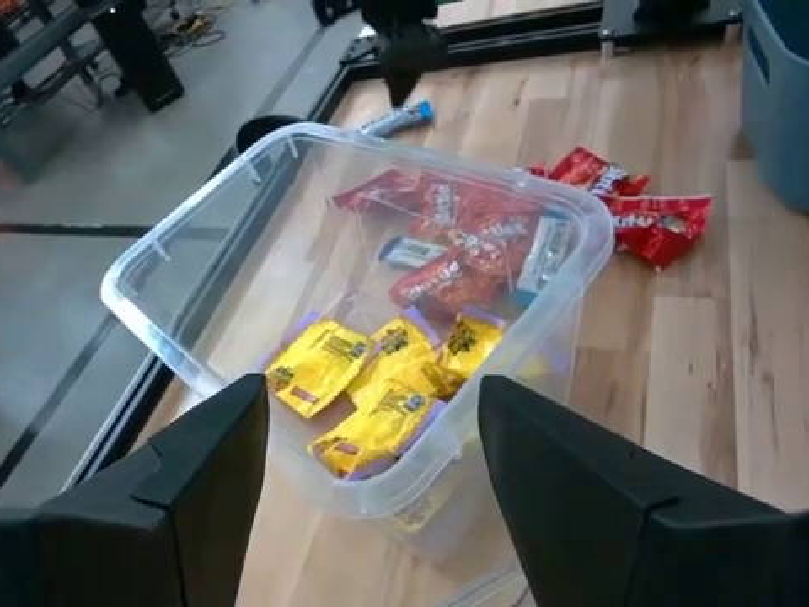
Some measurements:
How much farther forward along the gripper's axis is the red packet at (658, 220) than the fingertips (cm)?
About 29.8 cm along the axis.
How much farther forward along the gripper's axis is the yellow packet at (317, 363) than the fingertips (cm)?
About 26.2 cm along the axis.
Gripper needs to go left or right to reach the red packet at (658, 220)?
That's right.
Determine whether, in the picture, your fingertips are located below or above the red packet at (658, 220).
The fingertips appear below the red packet at (658, 220) in the picture.
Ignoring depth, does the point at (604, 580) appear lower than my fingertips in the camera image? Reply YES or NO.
YES.
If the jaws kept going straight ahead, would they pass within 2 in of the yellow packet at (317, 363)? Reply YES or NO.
NO
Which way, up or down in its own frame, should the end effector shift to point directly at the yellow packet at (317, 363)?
It's down in the gripper's frame.
